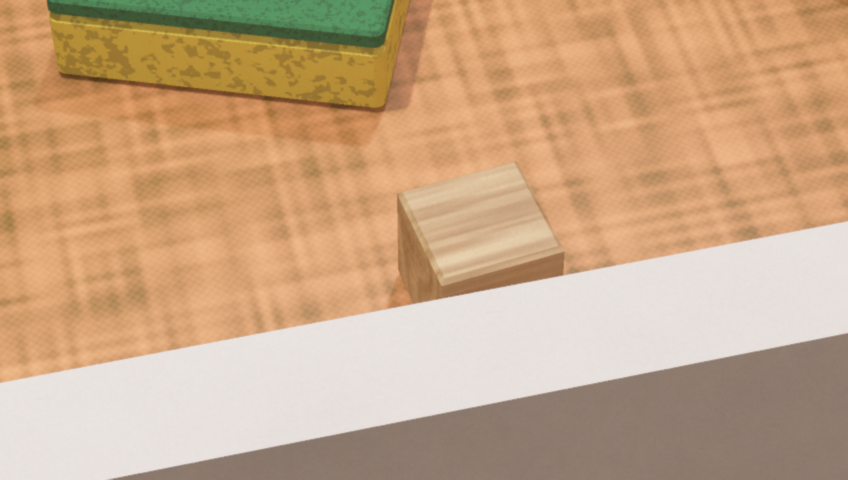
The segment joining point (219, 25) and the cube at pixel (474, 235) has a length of 98 mm.
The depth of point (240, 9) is 617 mm.
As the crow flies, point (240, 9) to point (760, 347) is 294 mm.
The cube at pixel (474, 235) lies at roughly 565 mm from the camera.
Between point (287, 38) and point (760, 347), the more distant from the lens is point (287, 38).
